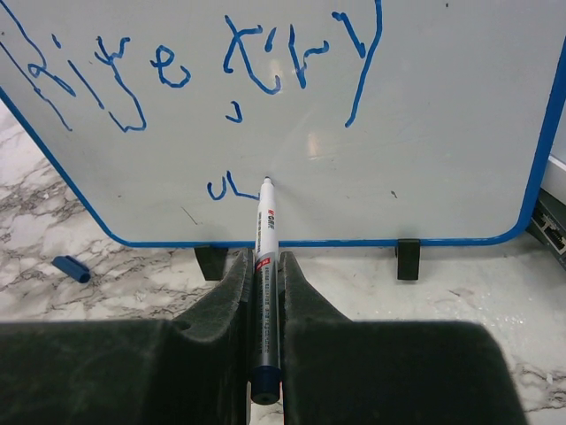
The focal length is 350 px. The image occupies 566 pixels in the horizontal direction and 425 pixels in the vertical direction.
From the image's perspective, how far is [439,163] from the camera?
0.184 metres

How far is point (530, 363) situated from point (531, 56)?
162 millimetres

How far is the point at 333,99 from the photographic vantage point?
0.557 feet

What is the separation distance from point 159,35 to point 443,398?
0.178 meters

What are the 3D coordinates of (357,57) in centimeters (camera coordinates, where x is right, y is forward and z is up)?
(3.2, 15.5, 7.1)

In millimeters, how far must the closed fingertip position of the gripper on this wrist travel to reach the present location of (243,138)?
77

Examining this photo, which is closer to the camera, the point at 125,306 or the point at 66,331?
the point at 66,331

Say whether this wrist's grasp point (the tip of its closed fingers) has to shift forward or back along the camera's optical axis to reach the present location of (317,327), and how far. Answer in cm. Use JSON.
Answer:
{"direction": "back", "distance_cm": 11.5}

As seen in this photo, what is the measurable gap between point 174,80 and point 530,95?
16.7 cm

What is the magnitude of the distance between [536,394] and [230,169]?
21.1 cm

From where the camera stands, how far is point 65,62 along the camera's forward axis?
0.573 feet

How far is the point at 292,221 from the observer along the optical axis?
23.0 cm

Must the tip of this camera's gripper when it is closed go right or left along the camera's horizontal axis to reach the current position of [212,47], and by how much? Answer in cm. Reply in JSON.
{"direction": "left", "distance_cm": 2.8}

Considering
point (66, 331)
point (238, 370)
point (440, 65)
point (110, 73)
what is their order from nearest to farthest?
1. point (66, 331)
2. point (238, 370)
3. point (440, 65)
4. point (110, 73)

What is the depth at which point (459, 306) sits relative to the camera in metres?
0.216

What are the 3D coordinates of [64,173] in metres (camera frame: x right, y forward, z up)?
(-0.149, 0.230, 0.028)

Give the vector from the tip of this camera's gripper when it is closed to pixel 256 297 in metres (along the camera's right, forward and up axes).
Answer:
(-0.003, -0.037, -0.007)

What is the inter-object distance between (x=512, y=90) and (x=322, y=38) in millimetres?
88

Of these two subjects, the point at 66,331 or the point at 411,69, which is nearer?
the point at 66,331

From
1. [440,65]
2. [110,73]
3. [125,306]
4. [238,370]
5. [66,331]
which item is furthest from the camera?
[125,306]

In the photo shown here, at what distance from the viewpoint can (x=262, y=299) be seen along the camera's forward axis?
11.4 cm

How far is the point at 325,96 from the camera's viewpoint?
169 mm

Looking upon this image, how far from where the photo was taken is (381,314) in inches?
8.93

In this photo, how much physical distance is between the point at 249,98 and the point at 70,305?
10.08 inches

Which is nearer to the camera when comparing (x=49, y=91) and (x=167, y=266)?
(x=49, y=91)

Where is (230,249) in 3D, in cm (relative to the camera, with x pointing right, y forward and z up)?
(-4.5, 28.1, -2.8)

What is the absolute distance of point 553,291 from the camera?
20.4 centimetres
